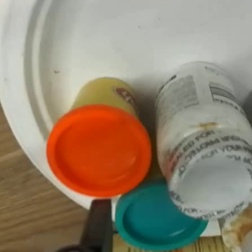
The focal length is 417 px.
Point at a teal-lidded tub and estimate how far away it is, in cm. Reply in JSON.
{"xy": [158, 219], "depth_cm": 22.5}
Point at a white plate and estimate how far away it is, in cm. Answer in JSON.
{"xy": [213, 11], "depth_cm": 21.5}
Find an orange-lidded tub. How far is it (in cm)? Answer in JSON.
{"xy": [98, 148], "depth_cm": 19.5}
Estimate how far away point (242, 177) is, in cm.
17.3
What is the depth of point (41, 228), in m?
0.303
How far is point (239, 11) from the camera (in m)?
0.215
